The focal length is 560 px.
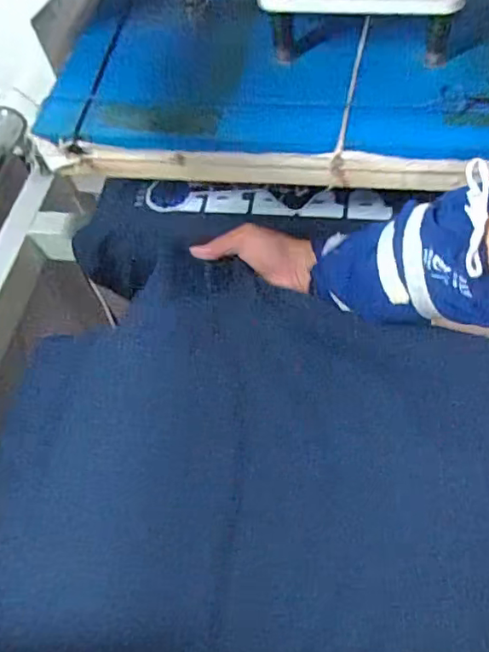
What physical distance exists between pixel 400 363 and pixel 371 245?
112mm

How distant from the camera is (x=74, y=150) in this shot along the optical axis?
567mm

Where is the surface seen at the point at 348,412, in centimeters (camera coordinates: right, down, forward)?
(9.8, 8.1, 50.4)

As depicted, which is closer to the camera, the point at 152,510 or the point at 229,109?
the point at 152,510

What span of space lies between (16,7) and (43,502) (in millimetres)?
476

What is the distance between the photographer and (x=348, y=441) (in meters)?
0.495

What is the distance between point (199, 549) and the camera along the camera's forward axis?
46.3 cm

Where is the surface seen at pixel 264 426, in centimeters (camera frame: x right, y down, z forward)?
(2.1, 9.3, 51.1)

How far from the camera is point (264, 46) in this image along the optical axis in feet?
1.893

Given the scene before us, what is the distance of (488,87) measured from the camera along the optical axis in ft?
1.671

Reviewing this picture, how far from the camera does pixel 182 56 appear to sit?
1.944 feet

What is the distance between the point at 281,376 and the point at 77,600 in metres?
0.247

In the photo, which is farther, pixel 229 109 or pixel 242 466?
pixel 229 109

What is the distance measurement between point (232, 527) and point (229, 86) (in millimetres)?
420

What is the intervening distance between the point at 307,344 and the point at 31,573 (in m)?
0.300

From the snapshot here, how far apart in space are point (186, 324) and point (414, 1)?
36.0 centimetres

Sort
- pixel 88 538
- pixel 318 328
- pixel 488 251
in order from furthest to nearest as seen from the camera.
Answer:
pixel 318 328
pixel 88 538
pixel 488 251

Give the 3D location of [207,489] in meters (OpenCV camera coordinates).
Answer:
(-0.030, 0.144, 0.491)

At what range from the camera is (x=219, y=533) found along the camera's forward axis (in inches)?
18.48

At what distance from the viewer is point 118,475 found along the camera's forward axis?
0.503 meters

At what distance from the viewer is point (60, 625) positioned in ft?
1.449

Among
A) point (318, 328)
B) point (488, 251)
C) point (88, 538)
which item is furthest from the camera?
point (318, 328)

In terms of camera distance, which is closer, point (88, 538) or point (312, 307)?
point (88, 538)
